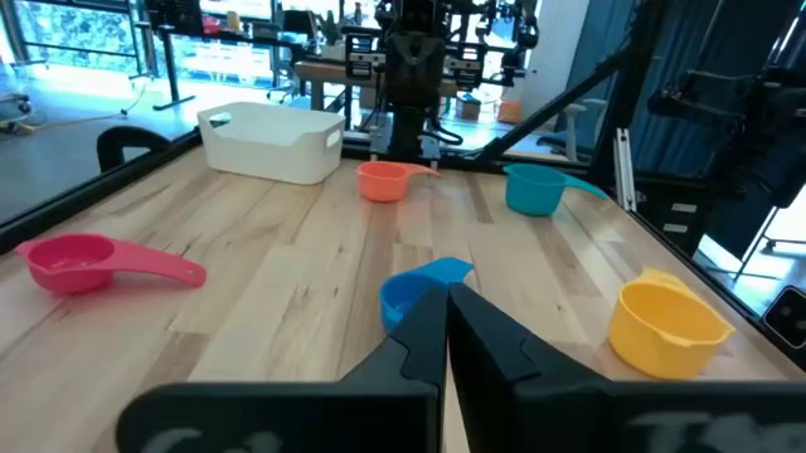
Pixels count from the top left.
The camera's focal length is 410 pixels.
1. Turn the picture a full 360 degrees. Is the handle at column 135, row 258 now to the right or left of the yellow measuring cup?
a) right
b) left
b
2. Assuming the lens faces south, is the handle east or west of the yellow measuring cup?
a) west
b) east
b
